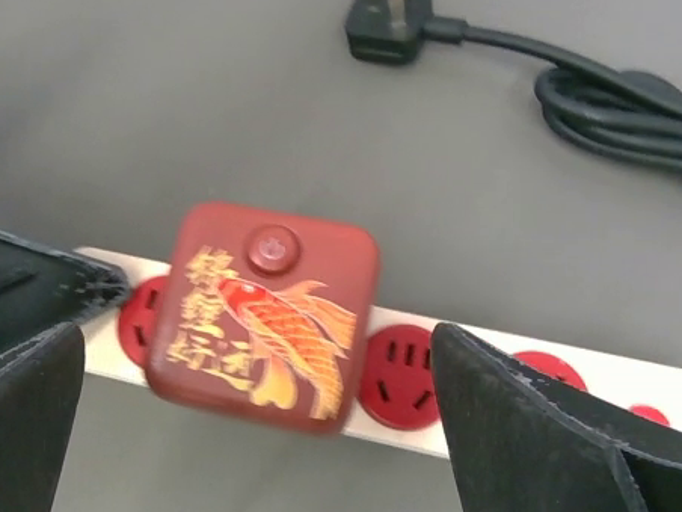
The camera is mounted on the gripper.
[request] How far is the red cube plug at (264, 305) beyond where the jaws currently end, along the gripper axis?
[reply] 9 millimeters
